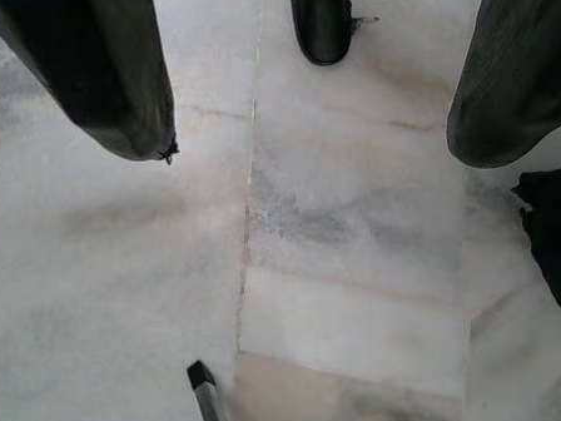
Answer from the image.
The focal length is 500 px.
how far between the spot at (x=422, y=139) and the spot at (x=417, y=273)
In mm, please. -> around 170 millimetres
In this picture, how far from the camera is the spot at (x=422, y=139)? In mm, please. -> around 616 millimetres
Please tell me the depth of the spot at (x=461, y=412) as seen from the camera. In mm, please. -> around 660 millimetres
